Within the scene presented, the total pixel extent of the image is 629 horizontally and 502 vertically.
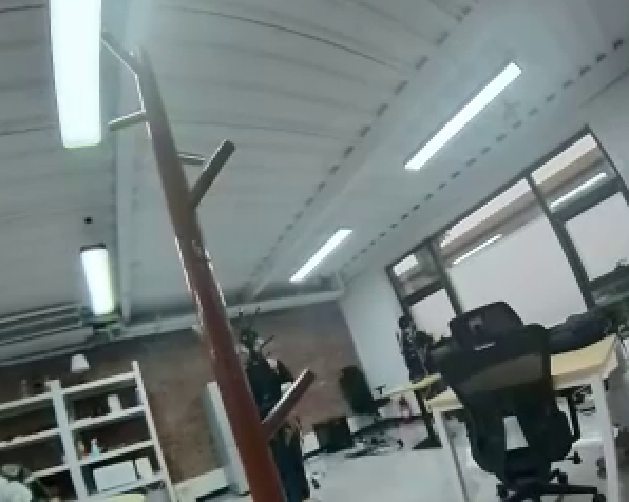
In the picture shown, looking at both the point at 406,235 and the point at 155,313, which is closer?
the point at 155,313

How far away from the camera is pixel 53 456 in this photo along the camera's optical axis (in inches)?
86.90

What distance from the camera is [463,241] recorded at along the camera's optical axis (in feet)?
13.990

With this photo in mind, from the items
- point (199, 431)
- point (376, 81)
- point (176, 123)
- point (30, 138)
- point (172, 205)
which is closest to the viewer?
point (172, 205)

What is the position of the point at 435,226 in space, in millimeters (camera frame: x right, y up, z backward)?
(1643, 372, -4488)

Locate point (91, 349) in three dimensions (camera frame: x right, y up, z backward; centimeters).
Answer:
(-289.8, -113.2, -336.5)

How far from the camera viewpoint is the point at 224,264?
389.4 centimetres

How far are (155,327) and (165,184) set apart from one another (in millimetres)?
4033

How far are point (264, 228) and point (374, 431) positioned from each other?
327.9 cm

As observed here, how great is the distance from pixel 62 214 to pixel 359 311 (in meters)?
4.396

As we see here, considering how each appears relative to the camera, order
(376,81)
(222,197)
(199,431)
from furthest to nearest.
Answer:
(199,431) > (222,197) > (376,81)

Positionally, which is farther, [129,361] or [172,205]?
[129,361]

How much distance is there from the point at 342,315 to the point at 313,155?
3306 millimetres

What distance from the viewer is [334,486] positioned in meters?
2.494

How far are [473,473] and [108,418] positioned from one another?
361.7 cm

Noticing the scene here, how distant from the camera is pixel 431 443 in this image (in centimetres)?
287.4

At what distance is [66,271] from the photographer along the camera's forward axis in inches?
100.03

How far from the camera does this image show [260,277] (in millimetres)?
4344

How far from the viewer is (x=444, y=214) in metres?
4.391

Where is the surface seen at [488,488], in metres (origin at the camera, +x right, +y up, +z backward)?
(1.220, -1.400, -1.605)

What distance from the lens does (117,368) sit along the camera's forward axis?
3409mm

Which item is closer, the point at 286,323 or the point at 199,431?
the point at 199,431

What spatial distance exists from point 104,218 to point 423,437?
3.918 metres
